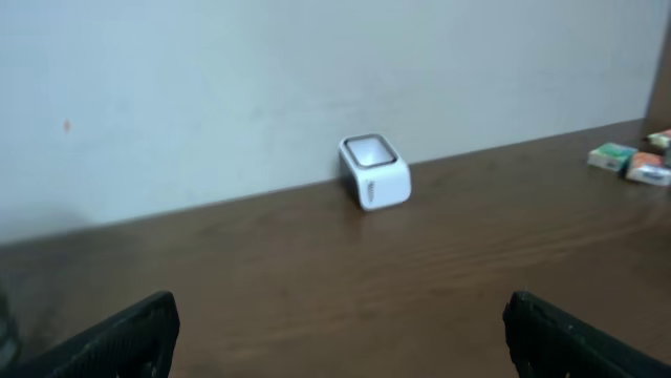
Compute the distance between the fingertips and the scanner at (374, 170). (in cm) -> Looks like 43.1 centimetres.
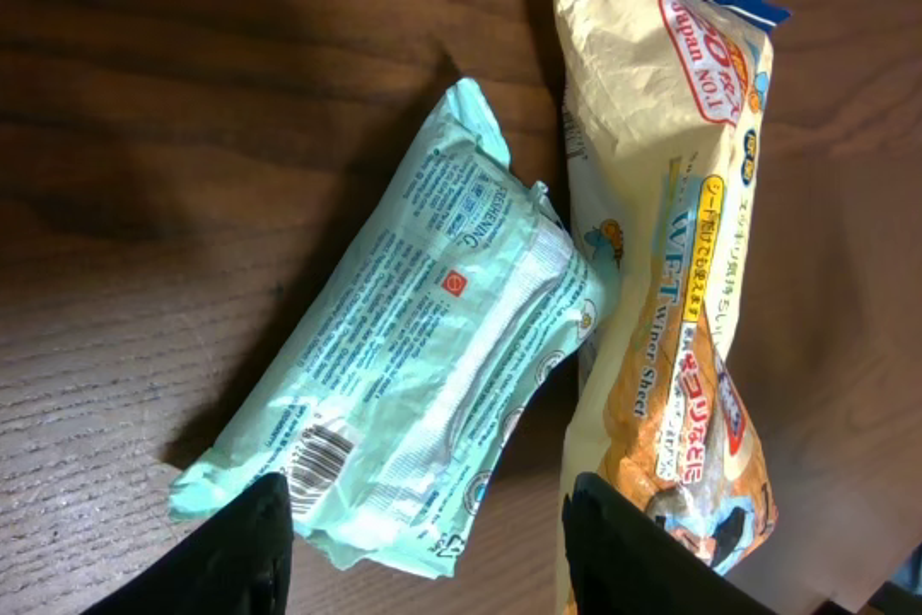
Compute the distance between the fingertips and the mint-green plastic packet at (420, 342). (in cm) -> Looks like 4.7 centimetres.
